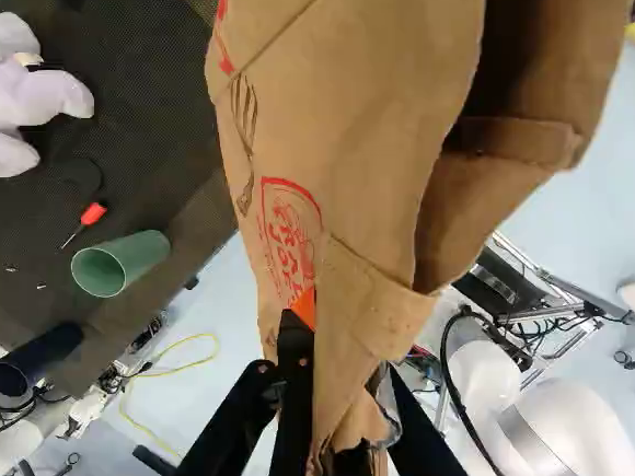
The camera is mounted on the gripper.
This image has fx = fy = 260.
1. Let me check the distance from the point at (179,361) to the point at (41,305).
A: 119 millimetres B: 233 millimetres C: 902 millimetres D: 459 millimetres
C: 902 millimetres
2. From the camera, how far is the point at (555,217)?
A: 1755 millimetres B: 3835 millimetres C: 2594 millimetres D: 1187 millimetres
D: 1187 millimetres
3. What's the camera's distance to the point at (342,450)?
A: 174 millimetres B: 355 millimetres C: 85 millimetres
C: 85 millimetres
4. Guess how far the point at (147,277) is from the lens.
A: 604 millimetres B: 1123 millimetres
A: 604 millimetres
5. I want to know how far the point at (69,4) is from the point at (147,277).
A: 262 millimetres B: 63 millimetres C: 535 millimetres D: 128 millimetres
C: 535 millimetres
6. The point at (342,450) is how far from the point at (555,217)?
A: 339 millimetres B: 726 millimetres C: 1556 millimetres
C: 1556 millimetres
